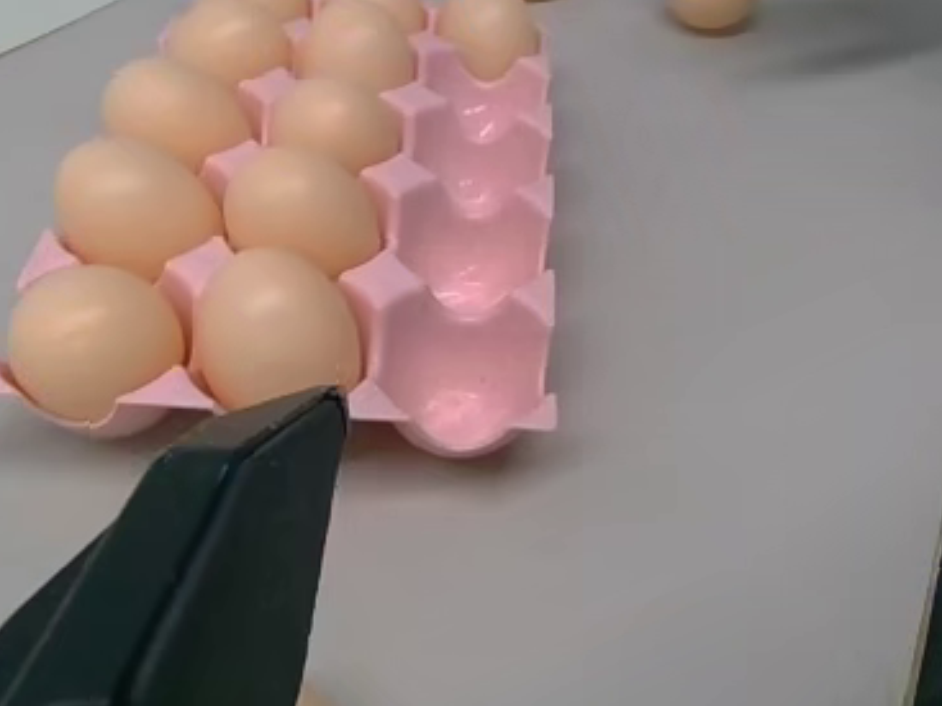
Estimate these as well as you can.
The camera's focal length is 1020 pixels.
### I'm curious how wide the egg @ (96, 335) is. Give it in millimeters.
approx. 35 mm

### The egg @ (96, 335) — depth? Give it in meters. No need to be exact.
approx. 0.22 m

